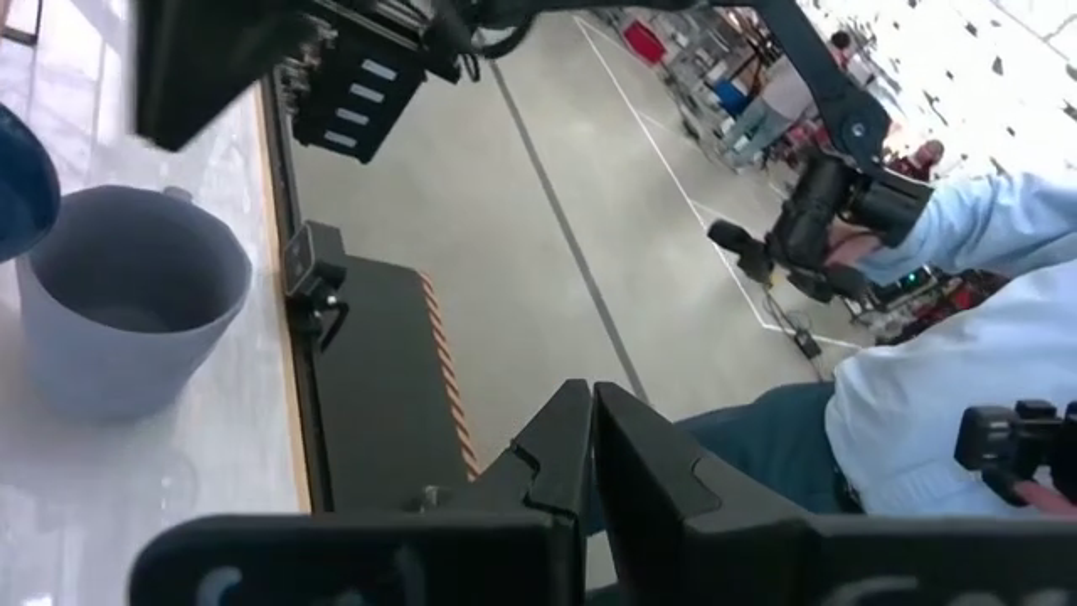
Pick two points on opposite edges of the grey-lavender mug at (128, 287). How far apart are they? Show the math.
True span: about 12.7 cm
Endpoints: (45, 398), (192, 203)
Apparent span = sqrt((192 - 45)^2 + (398 - 203)^2) = 244 px
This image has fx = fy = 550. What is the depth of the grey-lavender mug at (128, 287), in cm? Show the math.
Distance = focal length * true span / apparent span = 550 * 12.7 / 244 = 28.6 cm
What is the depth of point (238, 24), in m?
0.210
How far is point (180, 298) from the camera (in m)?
0.311
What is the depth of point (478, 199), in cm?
252.5
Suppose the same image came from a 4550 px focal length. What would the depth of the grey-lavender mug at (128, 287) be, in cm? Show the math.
Distance = focal length * true span / apparent span = 4550 * 12.7 / 244 = 236.8 cm
